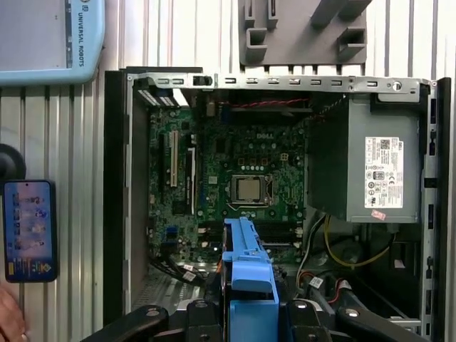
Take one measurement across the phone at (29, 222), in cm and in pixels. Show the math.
True size ≈ 16.5 cm
Opposite edges: (28, 180), (31, 282)
Size in the image = sqrt((31 - 28)^2 + (282 - 180)^2) = 102 px
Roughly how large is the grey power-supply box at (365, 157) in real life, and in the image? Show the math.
True size ≈ 13.8 cm
Opposite edges: (364, 222), (366, 95)
Size in the image = sqrt((366 - 364)^2 + (222 - 95)^2) = 127 px
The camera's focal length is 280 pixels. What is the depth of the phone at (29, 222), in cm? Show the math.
Distance = focal length * true size / size in the image = 280 * 16.5 / 102 = 45.3 cm
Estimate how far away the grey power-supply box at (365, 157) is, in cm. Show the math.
Distance = focal length * true size / size in the image = 280 * 13.8 / 127 = 30.4 cm
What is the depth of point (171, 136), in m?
0.43
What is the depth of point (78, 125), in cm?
45.8
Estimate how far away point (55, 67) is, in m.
0.43
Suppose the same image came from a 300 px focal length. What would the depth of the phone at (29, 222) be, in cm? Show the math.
Distance = focal length * true size / size in the image = 300 * 16.5 / 102 = 48.5 cm
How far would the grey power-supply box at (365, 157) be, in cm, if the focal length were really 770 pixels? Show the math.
Distance = focal length * true size / size in the image = 770 * 13.8 / 127 = 83.7 cm
